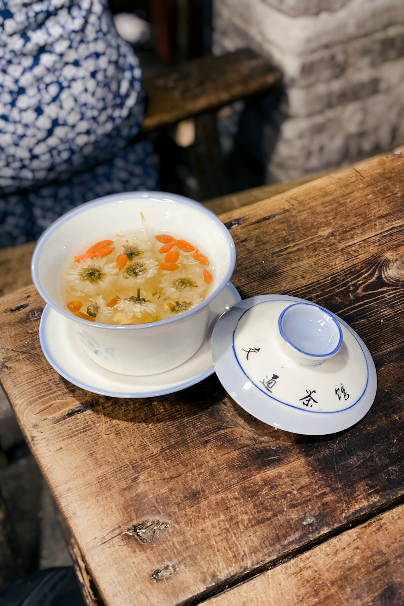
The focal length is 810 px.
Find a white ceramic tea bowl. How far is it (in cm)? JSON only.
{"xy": [120, 220], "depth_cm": 45.5}
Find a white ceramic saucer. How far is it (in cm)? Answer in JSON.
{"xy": [117, 384], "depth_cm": 42.5}
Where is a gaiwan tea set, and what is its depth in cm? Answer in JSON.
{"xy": [189, 317], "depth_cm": 40.1}
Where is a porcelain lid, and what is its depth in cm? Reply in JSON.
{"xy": [293, 365], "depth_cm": 41.3}
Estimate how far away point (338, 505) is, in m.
0.402
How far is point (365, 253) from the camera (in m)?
0.521
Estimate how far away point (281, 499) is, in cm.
40.4
